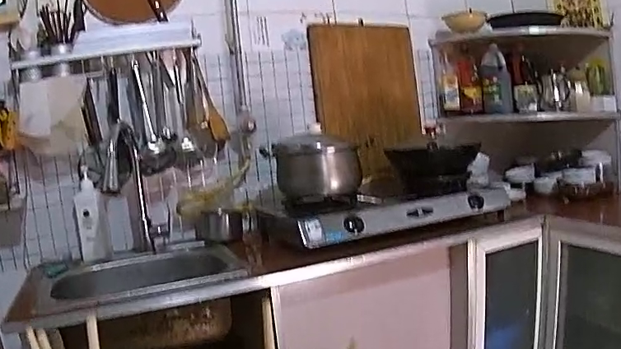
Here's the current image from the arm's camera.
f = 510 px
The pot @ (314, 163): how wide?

0.25 m.

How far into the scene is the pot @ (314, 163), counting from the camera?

1.35 m.

